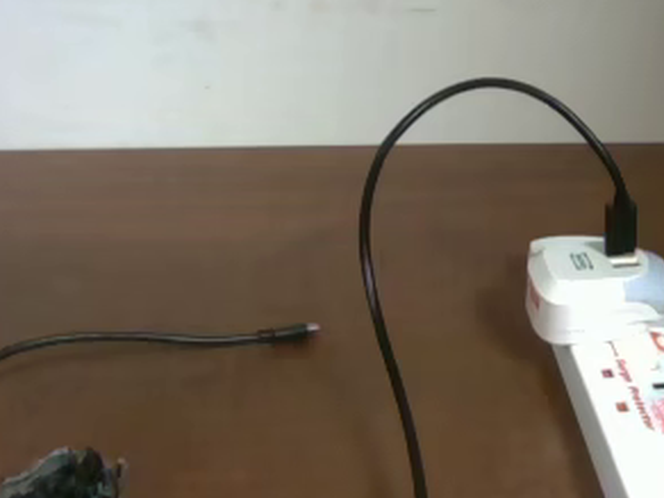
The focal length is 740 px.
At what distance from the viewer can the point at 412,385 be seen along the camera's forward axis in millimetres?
369

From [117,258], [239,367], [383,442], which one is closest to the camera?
[383,442]

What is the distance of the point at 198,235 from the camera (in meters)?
0.508

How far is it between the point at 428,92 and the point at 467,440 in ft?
1.127

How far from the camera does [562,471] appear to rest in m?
0.314

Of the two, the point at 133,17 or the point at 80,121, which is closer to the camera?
the point at 133,17

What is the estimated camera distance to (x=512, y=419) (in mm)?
343

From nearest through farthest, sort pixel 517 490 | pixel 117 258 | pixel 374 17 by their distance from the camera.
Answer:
pixel 517 490 → pixel 117 258 → pixel 374 17

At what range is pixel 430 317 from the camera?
416 millimetres

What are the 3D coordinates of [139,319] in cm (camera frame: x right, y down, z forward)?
(-10.2, 3.8, 43.1)

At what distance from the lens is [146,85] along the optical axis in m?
0.606

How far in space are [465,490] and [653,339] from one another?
0.386 ft

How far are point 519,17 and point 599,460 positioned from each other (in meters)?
0.384

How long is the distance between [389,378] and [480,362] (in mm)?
63

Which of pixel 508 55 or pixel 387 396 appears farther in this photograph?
pixel 508 55

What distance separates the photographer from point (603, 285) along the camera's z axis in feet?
1.107

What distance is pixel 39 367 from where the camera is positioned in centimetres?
40.1

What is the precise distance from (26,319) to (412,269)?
216mm

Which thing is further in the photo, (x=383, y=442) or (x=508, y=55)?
(x=508, y=55)

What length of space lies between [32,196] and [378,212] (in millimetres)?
245

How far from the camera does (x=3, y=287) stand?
0.465 m

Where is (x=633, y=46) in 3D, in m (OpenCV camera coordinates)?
(0.250, -0.169, 0.575)

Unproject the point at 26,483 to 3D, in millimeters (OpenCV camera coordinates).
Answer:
(-32, 25, 88)
